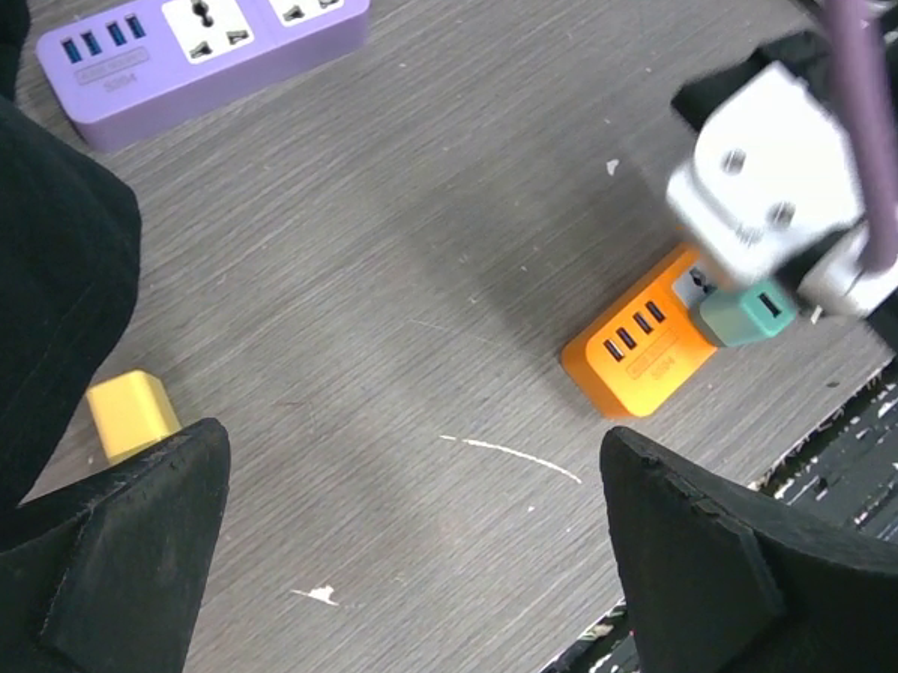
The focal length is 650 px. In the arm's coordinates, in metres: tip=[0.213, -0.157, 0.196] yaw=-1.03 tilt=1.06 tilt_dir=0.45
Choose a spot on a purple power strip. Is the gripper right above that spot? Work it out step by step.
Purple power strip: at (182, 50)
Where the gripper would land: (360, 453)
Error right in the image ≈ -0.091 m
Error up in the image ≈ 0.188 m
Image right, in the arm's axes = (cos(yaw), sin(yaw)) = (cos(-1.03), sin(-1.03)) = (0.515, -0.857)
Image up, in the arm's axes = (-sin(yaw), cos(yaw)) = (0.857, 0.515)
Move = error right · image right + error up · image up = -0.091 · (0.515, -0.857) + 0.188 · (0.857, 0.515) = (0.114, 0.175) m
Goal = tip + move = (0.213, -0.157) + (0.114, 0.175) = (0.327, 0.018) m
Length of the move = √(0.114² + 0.175²) = 0.209 m
Lined up (within 0.02 m)? 0.209 ≥ 0.02, so no
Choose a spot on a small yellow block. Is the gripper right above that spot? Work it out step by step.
Small yellow block: at (134, 416)
Where the gripper would land: (360, 453)
Error right in the image ≈ -0.099 m
Error up in the image ≈ 0.014 m
Image right, in the arm's axes = (cos(yaw), sin(yaw)) = (cos(-1.03), sin(-1.03)) = (0.515, -0.857)
Image up, in the arm's axes = (-sin(yaw), cos(yaw)) = (0.857, 0.515)
Move = error right · image right + error up · image up = -0.099 · (0.515, -0.857) + 0.014 · (0.857, 0.515) = (-0.039, 0.092) m
Goal = tip + move = (0.213, -0.157) + (-0.039, 0.092) = (0.174, -0.065) m
Length of the move = √((-0.039)² + 0.092²) = 0.100 m
Lined up (within 0.02 m)? 0.100 ≥ 0.02, so no
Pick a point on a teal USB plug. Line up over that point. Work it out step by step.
Teal USB plug: at (739, 319)
Where the gripper would land: (360, 453)
Error right in the image ≈ 0.166 m
Error up in the image ≈ 0.059 m
Image right, in the arm's axes = (cos(yaw), sin(yaw)) = (cos(-1.03), sin(-1.03)) = (0.515, -0.857)
Image up, in the arm's axes = (-sin(yaw), cos(yaw)) = (0.857, 0.515)
Move = error right · image right + error up · image up = 0.166 · (0.515, -0.857) + 0.059 · (0.857, 0.515) = (0.136, -0.112) m
Goal = tip + move = (0.213, -0.157) + (0.136, -0.112) = (0.349, -0.269) m
Length of the move = √(0.136² + (-0.112)²) = 0.176 m
Lined up to begin with (within 0.02 m)? 0.176 ≥ 0.02, so no
